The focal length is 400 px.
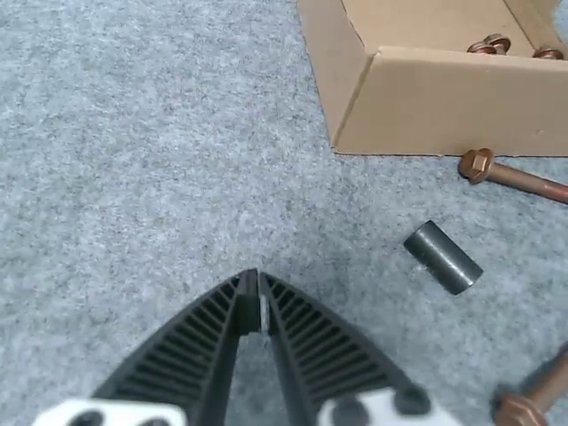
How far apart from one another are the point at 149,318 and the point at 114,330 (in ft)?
0.045

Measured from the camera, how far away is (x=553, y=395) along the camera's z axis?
6.66 inches

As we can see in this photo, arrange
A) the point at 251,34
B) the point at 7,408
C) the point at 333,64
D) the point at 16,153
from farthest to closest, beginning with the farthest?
the point at 251,34, the point at 333,64, the point at 16,153, the point at 7,408

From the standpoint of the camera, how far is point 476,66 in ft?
0.590

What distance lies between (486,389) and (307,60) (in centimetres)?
20.9

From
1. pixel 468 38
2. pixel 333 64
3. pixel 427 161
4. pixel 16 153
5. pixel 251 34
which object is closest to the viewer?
pixel 16 153

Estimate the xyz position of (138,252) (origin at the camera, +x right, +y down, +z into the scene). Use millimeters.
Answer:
(-63, 17, 177)

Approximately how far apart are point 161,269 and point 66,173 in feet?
0.219

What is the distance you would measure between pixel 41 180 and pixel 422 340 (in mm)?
189

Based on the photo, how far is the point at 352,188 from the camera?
0.217m

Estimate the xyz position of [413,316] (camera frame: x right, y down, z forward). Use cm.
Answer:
(6.0, 4.8, 18.6)

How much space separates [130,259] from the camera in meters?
0.175

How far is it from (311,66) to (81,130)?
14.3cm

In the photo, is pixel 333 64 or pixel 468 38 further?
pixel 468 38

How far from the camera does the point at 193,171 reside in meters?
0.203

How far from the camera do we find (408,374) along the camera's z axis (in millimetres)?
173

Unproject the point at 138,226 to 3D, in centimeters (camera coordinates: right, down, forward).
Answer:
(-6.5, 0.6, 18.3)

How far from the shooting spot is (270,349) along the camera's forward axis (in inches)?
6.58

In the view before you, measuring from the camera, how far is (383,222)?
209 mm

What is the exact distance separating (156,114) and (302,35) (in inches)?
4.75

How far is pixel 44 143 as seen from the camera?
0.641 feet

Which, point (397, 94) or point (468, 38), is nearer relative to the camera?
point (397, 94)

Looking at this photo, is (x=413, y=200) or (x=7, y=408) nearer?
(x=7, y=408)
